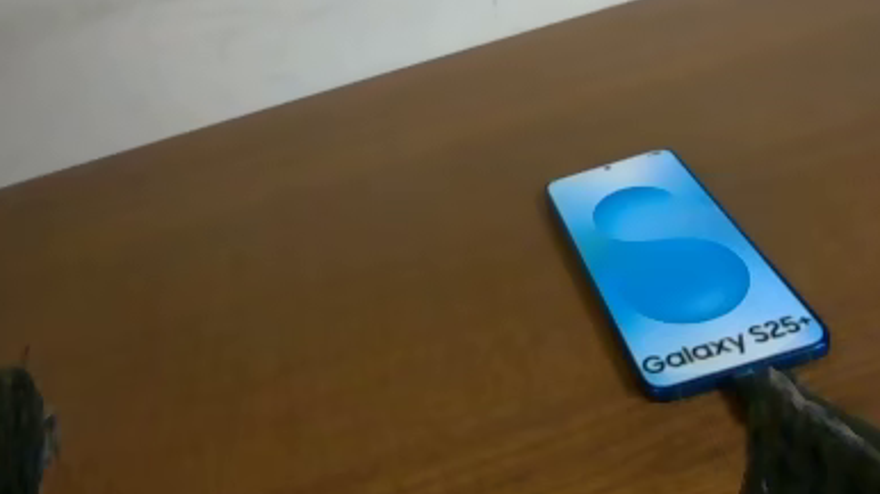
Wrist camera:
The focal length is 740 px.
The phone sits 24.8 centimeters from the gripper's fingertips.
